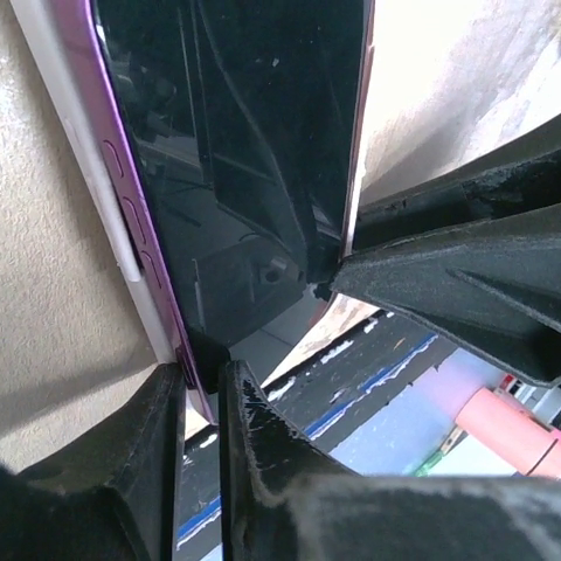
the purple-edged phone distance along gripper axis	0.3 in
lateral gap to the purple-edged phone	right: 0.2 in
